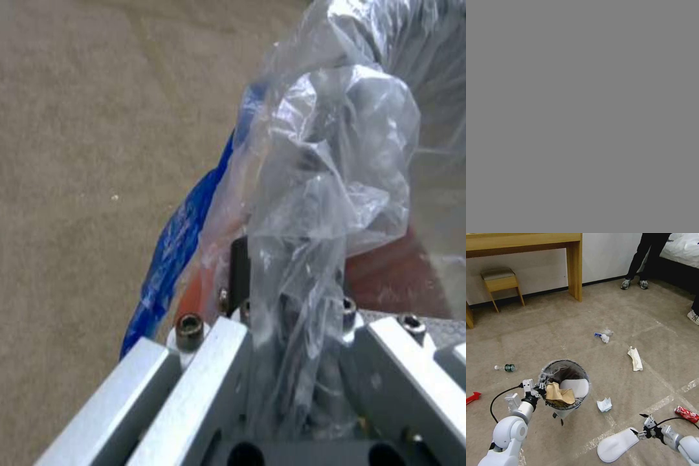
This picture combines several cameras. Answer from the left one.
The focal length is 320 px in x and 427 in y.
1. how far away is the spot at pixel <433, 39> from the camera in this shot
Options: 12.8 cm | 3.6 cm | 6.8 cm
12.8 cm
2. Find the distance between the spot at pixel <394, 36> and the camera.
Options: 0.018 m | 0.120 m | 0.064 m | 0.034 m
0.120 m
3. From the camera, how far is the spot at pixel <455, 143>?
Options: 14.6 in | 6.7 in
6.7 in
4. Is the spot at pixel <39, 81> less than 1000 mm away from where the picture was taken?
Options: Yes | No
Yes
